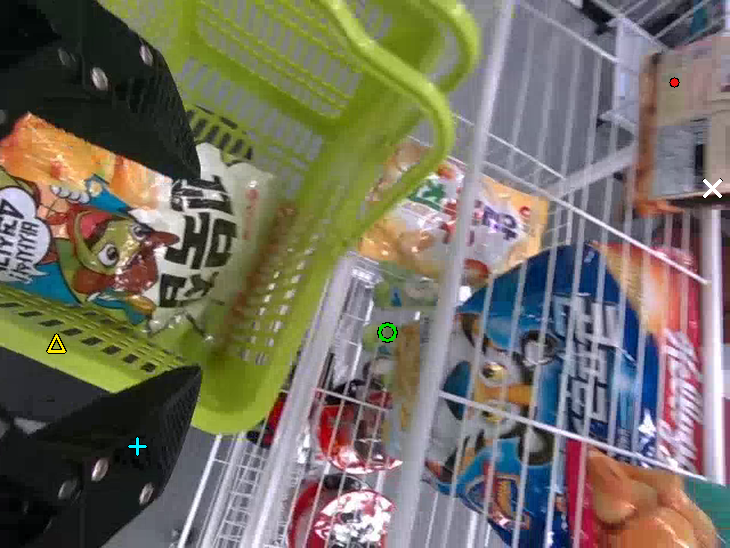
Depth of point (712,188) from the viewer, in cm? 32.2cm
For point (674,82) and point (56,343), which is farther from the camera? Point (674,82)
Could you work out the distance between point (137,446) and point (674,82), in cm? 45.1cm
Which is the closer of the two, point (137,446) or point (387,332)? Point (137,446)
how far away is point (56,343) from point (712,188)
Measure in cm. 44.4cm
